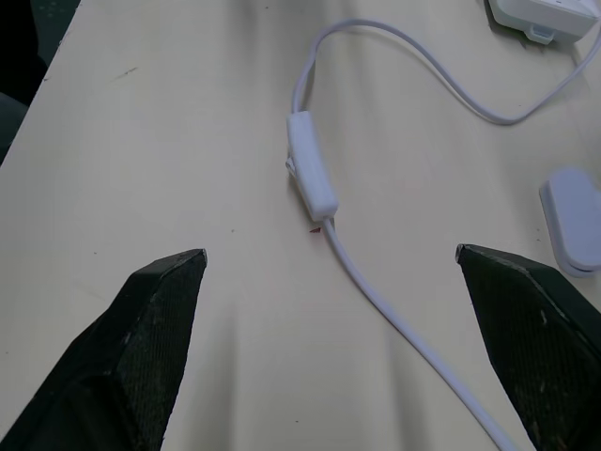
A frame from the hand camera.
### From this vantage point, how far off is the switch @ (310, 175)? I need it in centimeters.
18.9 centimeters

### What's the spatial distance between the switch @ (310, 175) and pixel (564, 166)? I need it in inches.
8.4 inches

